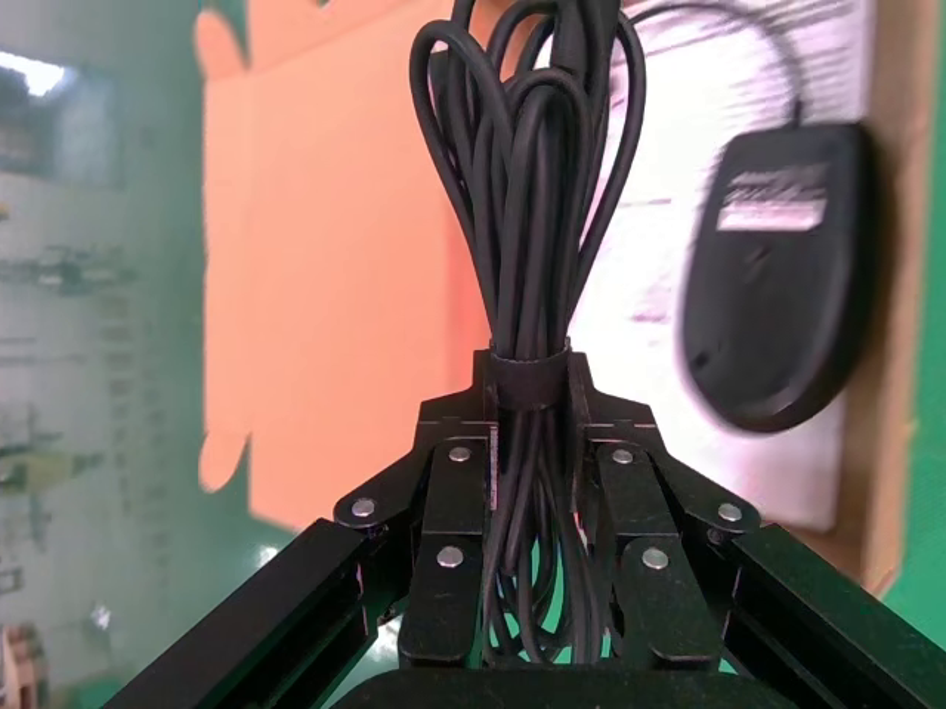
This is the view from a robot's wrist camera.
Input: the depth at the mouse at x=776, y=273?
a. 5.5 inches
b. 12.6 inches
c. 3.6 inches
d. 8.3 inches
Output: d.
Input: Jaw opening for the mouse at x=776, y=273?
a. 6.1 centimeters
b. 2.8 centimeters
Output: a.
